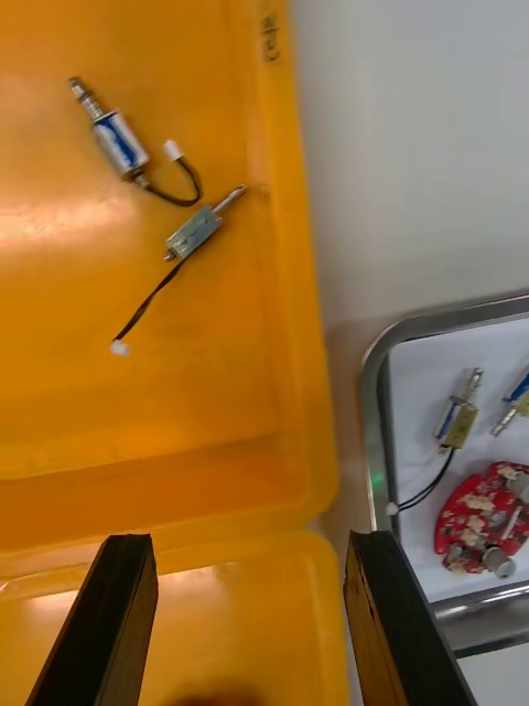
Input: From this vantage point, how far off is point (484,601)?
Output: 32.7 centimeters.
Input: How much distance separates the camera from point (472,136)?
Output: 25.0 centimeters.
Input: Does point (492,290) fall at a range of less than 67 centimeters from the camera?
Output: Yes.
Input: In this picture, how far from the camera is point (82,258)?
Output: 24.4 centimeters.
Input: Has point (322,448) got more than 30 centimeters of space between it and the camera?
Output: No.
